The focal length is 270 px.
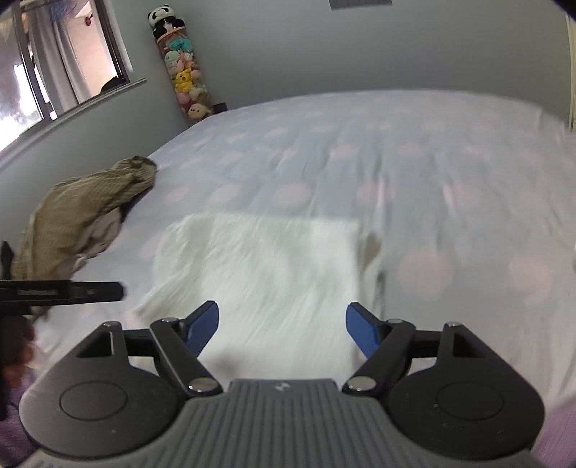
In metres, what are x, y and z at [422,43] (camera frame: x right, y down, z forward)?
(0.861, -1.262, 1.196)

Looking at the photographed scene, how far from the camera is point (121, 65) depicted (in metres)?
1.412

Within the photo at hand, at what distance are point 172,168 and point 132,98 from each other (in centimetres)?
132.2

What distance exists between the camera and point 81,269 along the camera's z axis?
0.470m

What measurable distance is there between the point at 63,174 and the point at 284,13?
5.741 ft

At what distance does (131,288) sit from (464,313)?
1.544 feet

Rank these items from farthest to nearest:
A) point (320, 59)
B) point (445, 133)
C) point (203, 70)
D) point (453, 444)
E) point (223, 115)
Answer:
point (203, 70)
point (320, 59)
point (223, 115)
point (445, 133)
point (453, 444)

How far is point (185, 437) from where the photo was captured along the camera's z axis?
0.120 ft

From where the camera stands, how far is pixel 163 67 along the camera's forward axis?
5.439 ft

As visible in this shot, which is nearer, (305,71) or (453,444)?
(453,444)

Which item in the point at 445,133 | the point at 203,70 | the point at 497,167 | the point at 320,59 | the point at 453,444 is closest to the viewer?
the point at 453,444

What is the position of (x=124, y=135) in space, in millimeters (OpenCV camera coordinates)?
(-1107, -739, 1511)

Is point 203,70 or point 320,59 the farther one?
point 203,70

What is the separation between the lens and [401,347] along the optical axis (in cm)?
7.1

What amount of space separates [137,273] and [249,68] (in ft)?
6.084

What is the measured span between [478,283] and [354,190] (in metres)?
0.256

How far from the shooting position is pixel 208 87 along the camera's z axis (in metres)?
1.889

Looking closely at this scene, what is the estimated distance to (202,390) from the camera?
0.052 m

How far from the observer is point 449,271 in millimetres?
274

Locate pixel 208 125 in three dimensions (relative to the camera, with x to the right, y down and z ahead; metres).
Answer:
(-0.356, -0.542, 1.127)

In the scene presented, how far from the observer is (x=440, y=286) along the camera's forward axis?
0.264 meters

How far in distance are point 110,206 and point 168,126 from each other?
1615 mm

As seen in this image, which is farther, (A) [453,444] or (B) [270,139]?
(B) [270,139]
